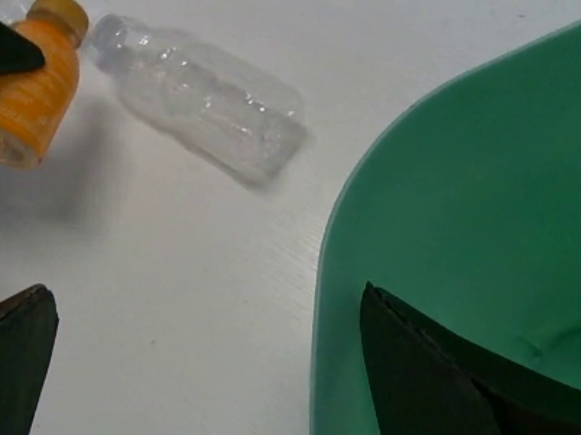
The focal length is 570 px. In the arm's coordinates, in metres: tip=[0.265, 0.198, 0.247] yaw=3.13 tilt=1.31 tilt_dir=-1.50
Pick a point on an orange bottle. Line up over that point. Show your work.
Orange bottle: pixel (23, 97)
Going straight down, the gripper lands at: (321, 404)
Gap right in the picture: about -0.157 m
Gap up in the picture: about 0.170 m
Picture right, in the arm's axes = (cos(yaw), sin(yaw)) = (cos(3.13), sin(3.13)) = (-1.000, 0.012)
Picture up, in the arm's axes = (-sin(yaw), cos(yaw)) = (-0.012, -1.000)
Move = gap right * picture right + gap up * picture up = -0.157 * (-1.000, 0.012) + 0.170 * (-0.012, -1.000) = (0.155, -0.172) m
Goal = tip + move = (0.265, 0.198) + (0.155, -0.172) = (0.420, 0.026) m
Length of the move = sqrt(0.155^2 + (-0.172)^2) = 0.232 m
Lined up before the move (within 0.02 m)? 0.232 >= 0.02, so no
